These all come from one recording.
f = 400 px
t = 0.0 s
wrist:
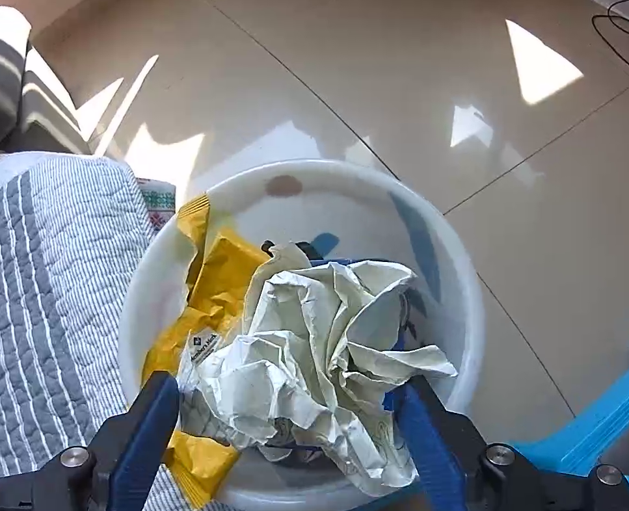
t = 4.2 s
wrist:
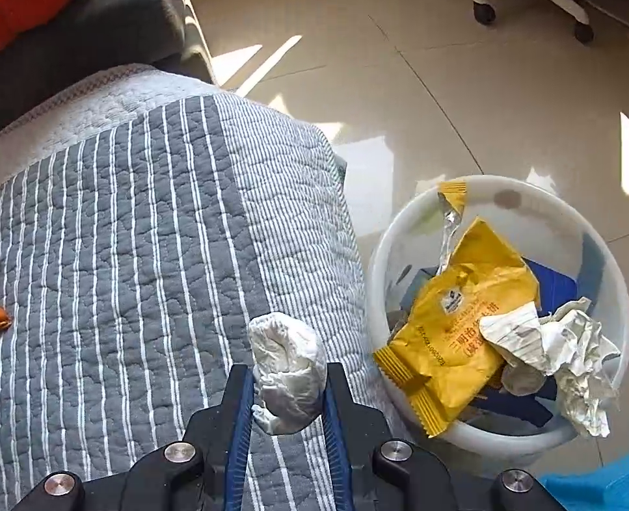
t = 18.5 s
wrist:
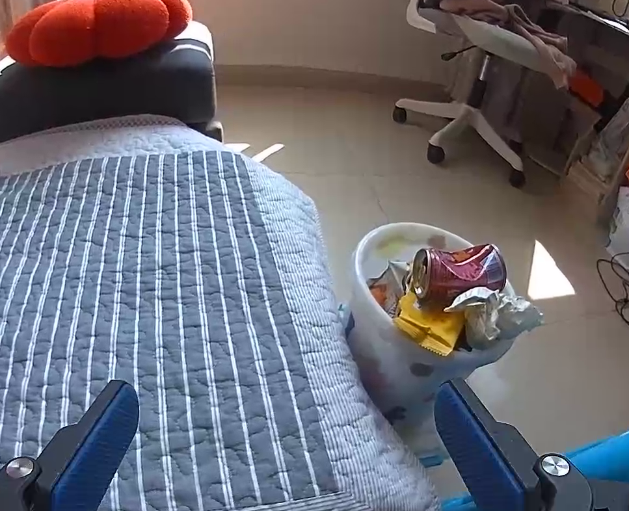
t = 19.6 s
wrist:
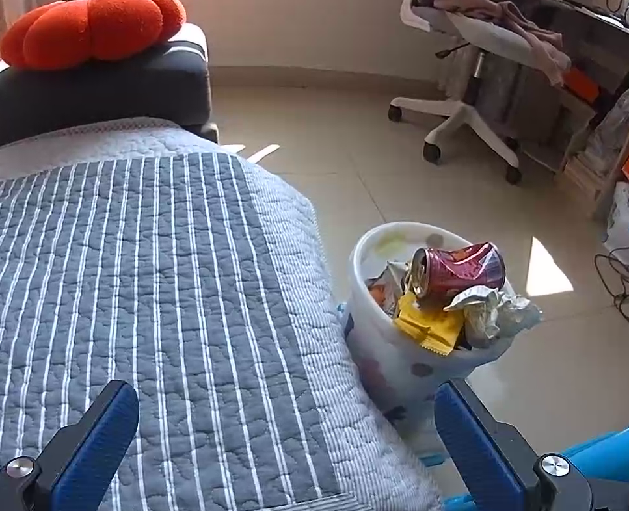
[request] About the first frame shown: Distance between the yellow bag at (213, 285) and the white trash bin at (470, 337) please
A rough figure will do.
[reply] ~13 cm
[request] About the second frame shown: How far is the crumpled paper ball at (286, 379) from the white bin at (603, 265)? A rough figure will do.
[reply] ~25 cm
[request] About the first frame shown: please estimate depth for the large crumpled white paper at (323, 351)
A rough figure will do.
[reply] ~14 cm
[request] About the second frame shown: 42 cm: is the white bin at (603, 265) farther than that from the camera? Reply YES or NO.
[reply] NO
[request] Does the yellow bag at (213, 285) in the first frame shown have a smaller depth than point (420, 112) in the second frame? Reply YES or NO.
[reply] YES
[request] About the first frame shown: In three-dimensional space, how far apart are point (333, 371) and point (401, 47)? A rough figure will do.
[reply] ~74 cm
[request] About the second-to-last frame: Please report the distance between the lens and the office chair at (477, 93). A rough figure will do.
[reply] ~133 cm
